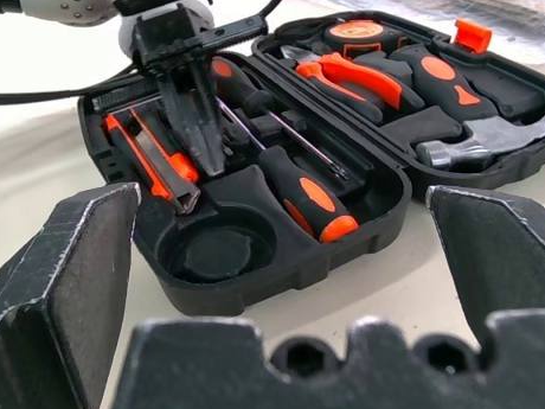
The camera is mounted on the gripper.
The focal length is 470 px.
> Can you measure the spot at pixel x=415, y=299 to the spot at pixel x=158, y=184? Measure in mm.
Straight line: 150mm.
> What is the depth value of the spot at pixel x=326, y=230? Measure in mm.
It's about 230mm away.
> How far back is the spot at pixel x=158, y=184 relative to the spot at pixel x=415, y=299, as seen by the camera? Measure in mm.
40mm behind.
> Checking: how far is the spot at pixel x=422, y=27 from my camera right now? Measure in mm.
It's about 392mm away.
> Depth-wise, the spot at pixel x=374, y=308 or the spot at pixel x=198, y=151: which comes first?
The spot at pixel x=374, y=308, by the look of it.
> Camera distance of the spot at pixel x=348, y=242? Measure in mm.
About 217mm from the camera.
